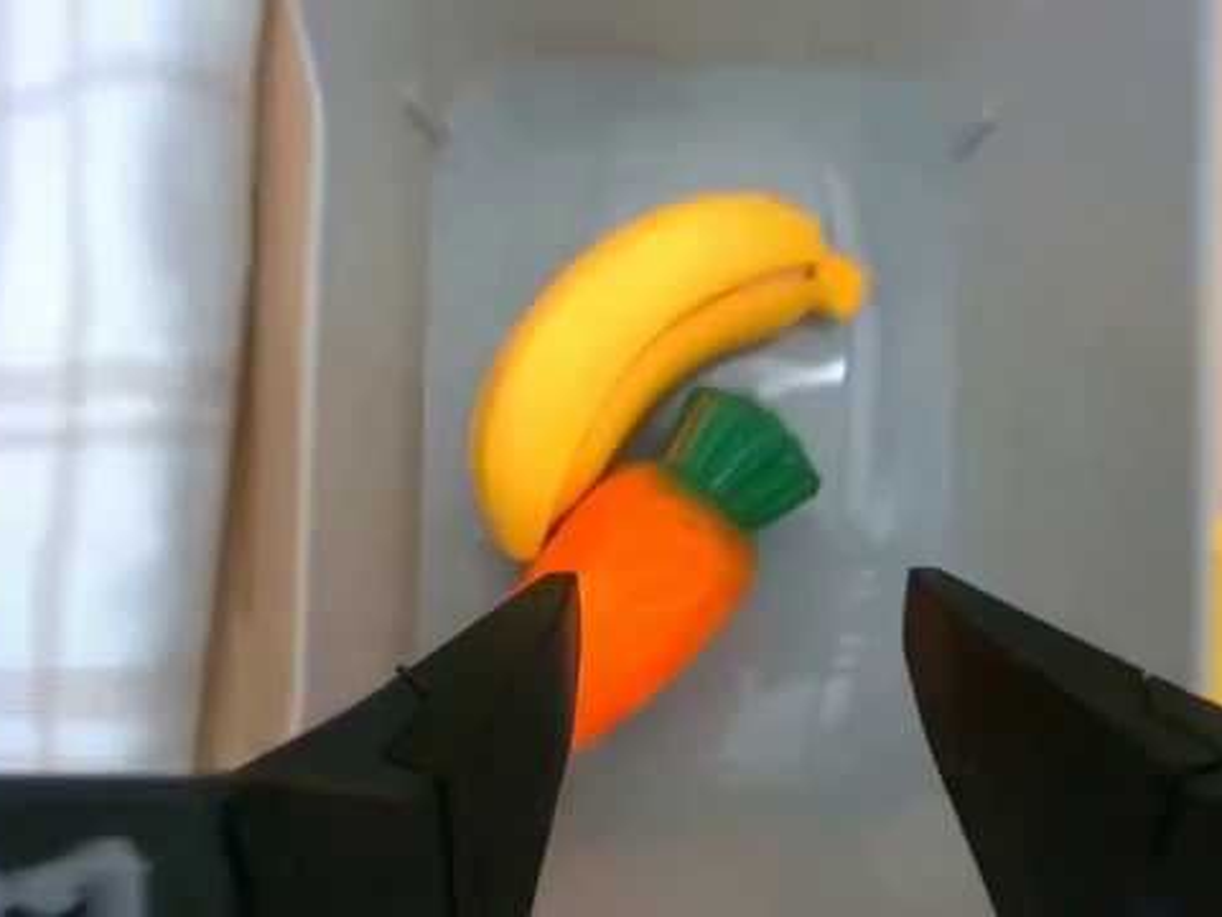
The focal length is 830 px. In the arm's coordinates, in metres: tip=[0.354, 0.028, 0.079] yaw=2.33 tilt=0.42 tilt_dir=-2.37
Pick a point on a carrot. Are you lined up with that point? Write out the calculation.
Carrot: at (653, 538)
Going straight down, the gripper lands at: (720, 578)
Error right in the picture ≈ -0.013 m
Error up in the picture ≈ 0.008 m
Picture right, in the arm's axes = (cos(yaw), sin(yaw)) = (cos(2.33), sin(2.33)) = (-0.688, 0.725)
Picture up, in the arm's axes = (-sin(yaw), cos(yaw)) = (-0.725, -0.688)
Move = error right · picture right + error up · picture up = -0.013 · (-0.688, 0.725) + 0.008 · (-0.725, -0.688) = (0.003, -0.015) m
Target = tip + move = (0.354, 0.028) + (0.003, -0.015) = (0.357, 0.013) m
Distance to move = √(0.003² + (-0.015)²) = 0.015 m
Lined up (within 0.02 m)? 0.015 < 0.02, so yes
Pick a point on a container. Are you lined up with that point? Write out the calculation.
Container: at (981, 128)
Going straight down, the gripper lands at: (720, 578)
Error right in the picture ≈ 0.065 m
Error up in the picture ≈ 0.105 m
Picture right, in the arm's axes = (cos(yaw), sin(yaw)) = (cos(2.33), sin(2.33)) = (-0.688, 0.725)
Picture up, in the arm's axes = (-sin(yaw), cos(yaw)) = (-0.725, -0.688)
Move = error right · picture right + error up · picture up = 0.065 · (-0.688, 0.725) + 0.105 · (-0.725, -0.688) = (-0.121, -0.025) m
Target = tip + move = (0.354, 0.028) + (-0.121, -0.025) = (0.233, 0.003) m
Distance to move = √((-0.121)² + (-0.025)²) = 0.124 m
Lined up (within 0.02 m)? 0.124 ≥ 0.02, so no
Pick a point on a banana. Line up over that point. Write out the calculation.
Banana: at (698, 281)
Going straight down, the gripper lands at: (720, 578)
Error right in the picture ≈ -0.004 m
Error up in the picture ≈ 0.059 m
Picture right, in the arm's axes = (cos(yaw), sin(yaw)) = (cos(2.33), sin(2.33)) = (-0.688, 0.725)
Picture up, in the arm's axes = (-sin(yaw), cos(yaw)) = (-0.725, -0.688)
Move = error right · picture right + error up · picture up = -0.004 · (-0.688, 0.725) + 0.059 · (-0.725, -0.688) = (-0.040, -0.043) m
Target = tip + move = (0.354, 0.028) + (-0.040, -0.043) = (0.314, -0.015) m
Distance to move = √((-0.040)² + (-0.043)²) = 0.059 m
Already lined up (within 0.02 m)? 0.059 ≥ 0.02, so no
